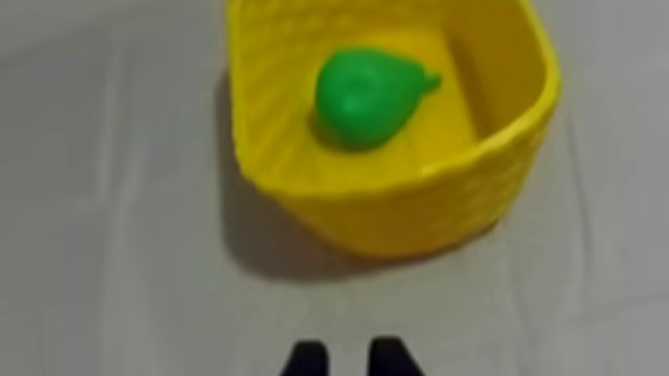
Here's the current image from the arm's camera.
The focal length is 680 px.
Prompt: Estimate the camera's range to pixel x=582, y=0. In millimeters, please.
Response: 545

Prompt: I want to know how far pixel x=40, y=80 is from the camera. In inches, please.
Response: 25

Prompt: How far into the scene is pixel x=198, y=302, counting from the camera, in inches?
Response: 19

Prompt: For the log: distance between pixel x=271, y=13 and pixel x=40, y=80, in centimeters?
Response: 30

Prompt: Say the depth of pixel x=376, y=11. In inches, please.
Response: 21

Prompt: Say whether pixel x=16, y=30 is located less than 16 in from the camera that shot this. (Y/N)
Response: N.

